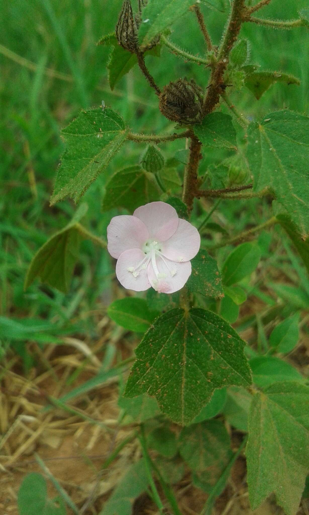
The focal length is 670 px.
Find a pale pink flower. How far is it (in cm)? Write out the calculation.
Pixel: (152, 248)
Endpoints: (113, 217), (188, 277)
Apparent span = √((188 - 113)² + (277 - 217)²) = 96 px
Actual span ≈ 3.7 cm
Depth = focal length · actual span / apparent span = 670 · 3.7 / 96 = 25.8 cm
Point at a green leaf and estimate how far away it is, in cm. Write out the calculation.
Pixel: (187, 362)
Endpoints: (126, 396), (237, 334)
Apparent span = √((237 - 126)² + (396 - 334)²) = 127 px
Actual span ≈ 5.0 cm
Depth = focal length · actual span / apparent span = 670 · 5.0 / 127 = 26.4 cm
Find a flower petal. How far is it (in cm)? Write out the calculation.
Pixel: (158, 219)
Endpoints: (141, 205), (173, 232)
Apparent span = √((173 - 141)² + (232 - 205)²) = 42 px
Actual span ≈ 1.6 cm
Depth = focal length · actual span / apparent span = 670 · 1.6 / 42 = 25.5 cm
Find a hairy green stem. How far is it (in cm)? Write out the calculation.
Pixel: (247, 233)
Endpoints: (211, 249), (277, 220)
Apparent span = √((277 - 211)² + (249 - 220)²) = 72 px
Actual span ≈ 3.2 cm
Depth = focal length · actual span / apparent span = 670 · 3.2 / 72 = 29.8 cm
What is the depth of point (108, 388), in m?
0.364
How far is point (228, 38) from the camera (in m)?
0.242
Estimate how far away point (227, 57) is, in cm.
24.5
